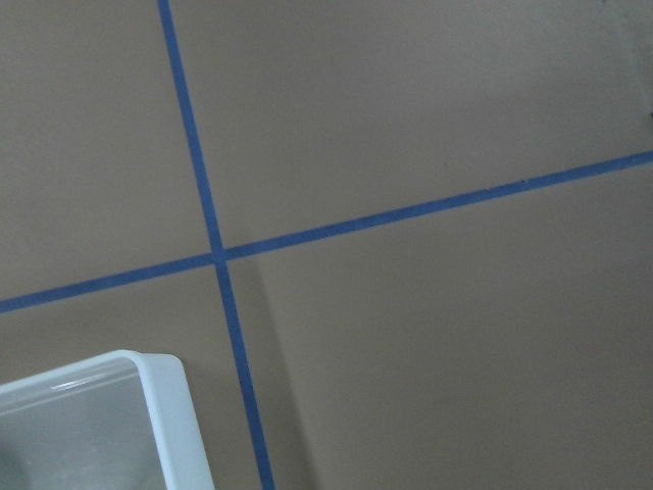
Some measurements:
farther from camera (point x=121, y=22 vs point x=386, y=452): point x=121, y=22
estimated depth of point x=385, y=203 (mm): 413
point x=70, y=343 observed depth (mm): 414
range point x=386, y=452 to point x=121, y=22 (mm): 456
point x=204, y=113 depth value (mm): 435
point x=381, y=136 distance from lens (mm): 421
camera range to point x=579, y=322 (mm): 389
